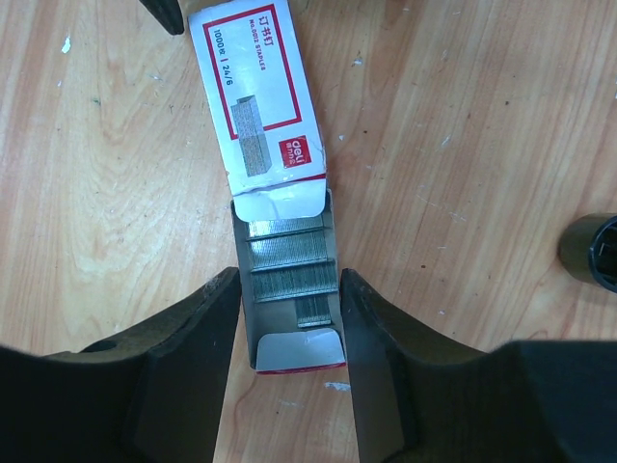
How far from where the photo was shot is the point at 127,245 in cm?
16.0

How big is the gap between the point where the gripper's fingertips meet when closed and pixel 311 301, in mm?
13

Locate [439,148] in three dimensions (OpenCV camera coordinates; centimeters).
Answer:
(5.2, -3.2, 14.7)

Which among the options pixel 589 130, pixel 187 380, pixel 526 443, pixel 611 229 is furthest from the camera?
pixel 589 130

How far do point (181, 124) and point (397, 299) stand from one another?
11.4 centimetres

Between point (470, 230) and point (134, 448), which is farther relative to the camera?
point (470, 230)

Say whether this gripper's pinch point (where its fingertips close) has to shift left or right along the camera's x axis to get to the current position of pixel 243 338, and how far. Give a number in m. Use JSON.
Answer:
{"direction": "left", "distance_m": 0.020}

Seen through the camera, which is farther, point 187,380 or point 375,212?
point 375,212

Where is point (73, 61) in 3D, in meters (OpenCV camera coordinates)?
(-0.096, -0.070, 0.154)

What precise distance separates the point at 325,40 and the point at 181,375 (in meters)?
0.13

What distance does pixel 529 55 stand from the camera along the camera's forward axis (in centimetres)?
14.1

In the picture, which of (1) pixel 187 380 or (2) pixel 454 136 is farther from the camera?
(2) pixel 454 136

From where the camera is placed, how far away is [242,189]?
0.14m

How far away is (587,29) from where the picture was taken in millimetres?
139

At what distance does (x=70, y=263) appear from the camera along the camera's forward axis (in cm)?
16.3

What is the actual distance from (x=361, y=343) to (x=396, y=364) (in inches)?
1.45

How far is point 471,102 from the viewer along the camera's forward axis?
5.69 inches

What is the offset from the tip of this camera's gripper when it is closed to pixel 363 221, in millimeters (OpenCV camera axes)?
(30, -23, 3)

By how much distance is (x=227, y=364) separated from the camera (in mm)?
126

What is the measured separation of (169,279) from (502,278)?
13.8cm

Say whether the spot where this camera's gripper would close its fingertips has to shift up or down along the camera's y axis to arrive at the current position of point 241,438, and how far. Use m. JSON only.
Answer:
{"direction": "down", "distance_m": 0.073}

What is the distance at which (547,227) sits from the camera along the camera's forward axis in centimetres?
14.7

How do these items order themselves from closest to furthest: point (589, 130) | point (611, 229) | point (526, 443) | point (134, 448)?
point (526, 443), point (134, 448), point (611, 229), point (589, 130)

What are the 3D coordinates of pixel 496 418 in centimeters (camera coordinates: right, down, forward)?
(2.0, 1.9, 3.8)

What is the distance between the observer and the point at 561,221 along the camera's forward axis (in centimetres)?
14.6

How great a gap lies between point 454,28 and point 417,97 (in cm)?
2.9

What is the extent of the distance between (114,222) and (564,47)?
192 millimetres
